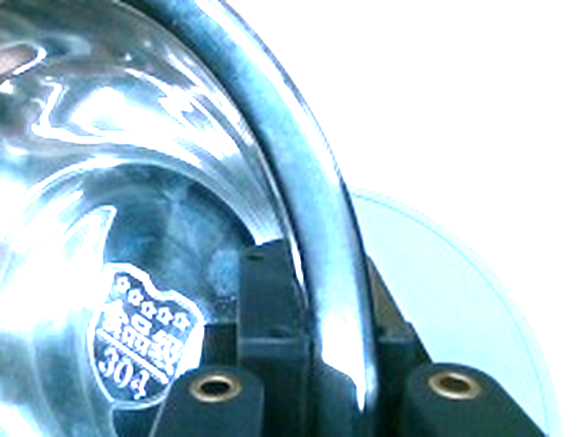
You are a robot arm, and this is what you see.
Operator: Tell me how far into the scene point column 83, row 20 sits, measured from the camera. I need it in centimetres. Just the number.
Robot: 9.9
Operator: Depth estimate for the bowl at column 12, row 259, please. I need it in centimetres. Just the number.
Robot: 15.4
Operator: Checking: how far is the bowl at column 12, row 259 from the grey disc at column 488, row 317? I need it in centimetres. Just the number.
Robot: 13.6
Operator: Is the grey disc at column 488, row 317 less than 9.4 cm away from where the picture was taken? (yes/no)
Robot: No.
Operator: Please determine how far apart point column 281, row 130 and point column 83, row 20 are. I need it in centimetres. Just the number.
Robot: 4.6
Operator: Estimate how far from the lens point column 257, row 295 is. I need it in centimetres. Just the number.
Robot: 8.4
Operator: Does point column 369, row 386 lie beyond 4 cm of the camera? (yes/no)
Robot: Yes.
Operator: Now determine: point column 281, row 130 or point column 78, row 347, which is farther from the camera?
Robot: point column 78, row 347
